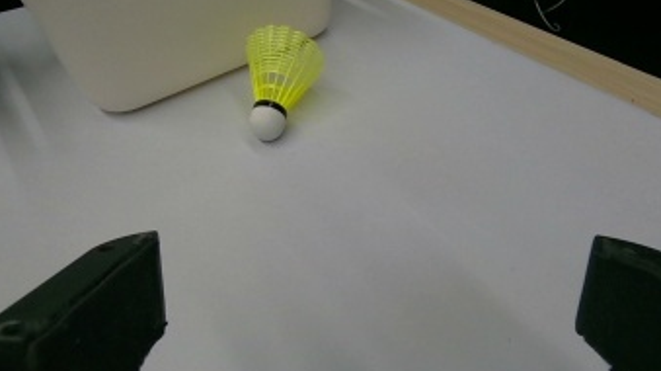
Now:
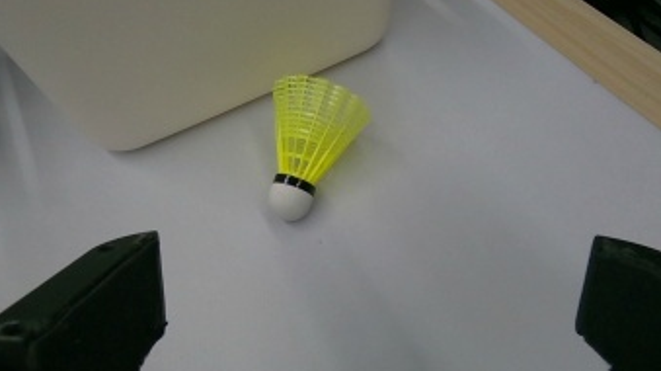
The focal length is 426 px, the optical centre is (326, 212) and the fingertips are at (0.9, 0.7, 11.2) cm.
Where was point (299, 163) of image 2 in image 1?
[272, 91]
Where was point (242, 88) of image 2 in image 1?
[221, 57]
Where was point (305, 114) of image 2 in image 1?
[273, 53]
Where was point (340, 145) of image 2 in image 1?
[303, 79]
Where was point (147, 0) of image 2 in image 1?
out of view
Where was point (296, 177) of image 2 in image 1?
[270, 100]
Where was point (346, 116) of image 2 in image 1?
[305, 55]
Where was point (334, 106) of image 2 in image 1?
[295, 46]
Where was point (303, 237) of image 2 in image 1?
[280, 153]
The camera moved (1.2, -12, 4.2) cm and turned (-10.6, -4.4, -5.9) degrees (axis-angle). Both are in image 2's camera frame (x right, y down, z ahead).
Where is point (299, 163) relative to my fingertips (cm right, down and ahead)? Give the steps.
Same point in image 1: (272, 91)
Lens distortion: small
Corrected for the turn = (272, 91) rotated by (10.6, 4.4, 5.9) degrees = (320, -3)
Disparity in y = -3 - 163 = -166 px
Pixels from centre = -3 - 212 = -215 px
Depth = (focal length · move down - pixels from centre · move ahead) / disparity = (426 · (-12) - (-215) · 4.2) / (-166) = (-5112 - (-903)) / (-166) = -4209 / (-166) = 25.4 cm
Right of the camera = (x - centre x) · depth / focal length = (299 - 326) · 25.4 / 426 = -1.6 cm
Down from the camera = (y - centre y) · depth / focal length = (163 - 212) · 25.4 / 426 = -2.9 cm
Offset = (right, down, depth) - fingertips = (-1.6, -2.9, 25.4) - (0.9, 0.7, 11.2) = (-2.5, -3.6, 14.2) cm
Would closing now pinch that exact spot? no
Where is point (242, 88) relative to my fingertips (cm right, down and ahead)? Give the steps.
Same point in image 1: (221, 57)
Lens distortion: small
Corrected for the turn = (221, 57) rotated by (10.6, 4.4, 5.9) degrees = (269, -46)
Disparity in y = -46 - 88 = -134 px
Pixels from centre = -46 - 212 = -258 px
Depth = (focal length · move down - pixels from centre · move ahead) / disparity = (426 · (-12) - (-258) · 4.2) / (-134) = (-5112 - (-1083.6)) / (-134) = -4028.4 / (-134) = 30.1 cm
Right of the camera = (x - centre x) · depth / focal length = (242 - 326) · 30.1 / 426 = -5.9 cm
Down from the camera = (y - centre y) · depth / focal length = (88 - 212) · 30.1 / 426 = -8.8 cm
Offset = (right, down, depth) - fingertips = (-5.9, -8.8, 30.1) - (0.9, 0.7, 11.2) = (-6.8, -9.5, 18.9) cm
Would closing now pinch that exact spot? no
